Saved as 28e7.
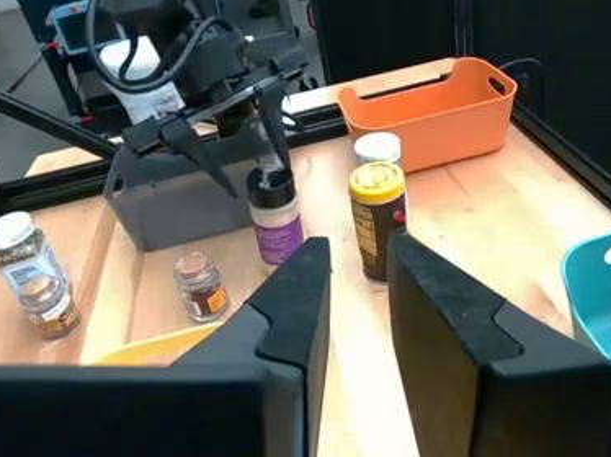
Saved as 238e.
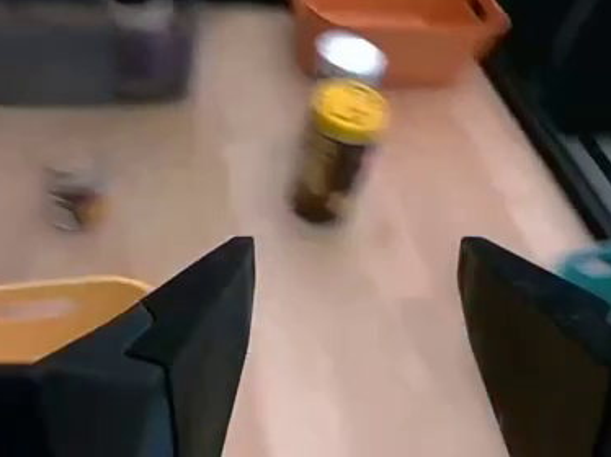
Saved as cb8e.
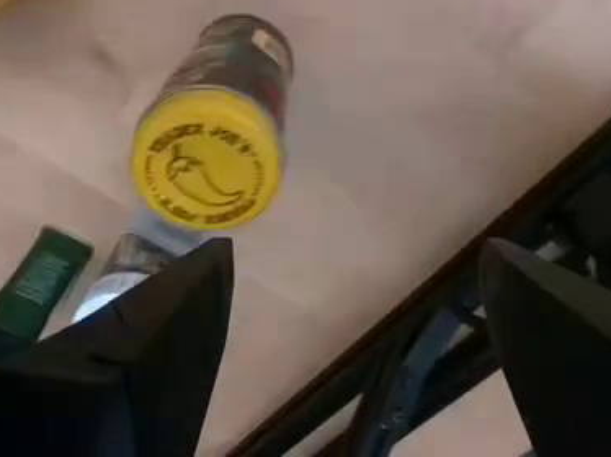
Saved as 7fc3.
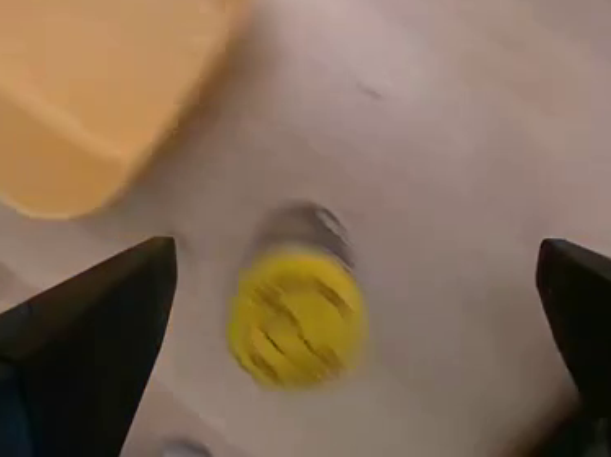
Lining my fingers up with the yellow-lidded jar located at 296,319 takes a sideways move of 0.014 m to the left.
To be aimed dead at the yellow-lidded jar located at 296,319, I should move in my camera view down.
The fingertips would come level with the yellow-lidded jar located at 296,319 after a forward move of 0.053 m.
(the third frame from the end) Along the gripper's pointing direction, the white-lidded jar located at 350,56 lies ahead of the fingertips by 0.291 m.
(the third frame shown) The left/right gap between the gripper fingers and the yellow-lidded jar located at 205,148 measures 0.042 m to the left.
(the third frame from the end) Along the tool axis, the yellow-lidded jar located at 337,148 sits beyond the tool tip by 0.235 m.
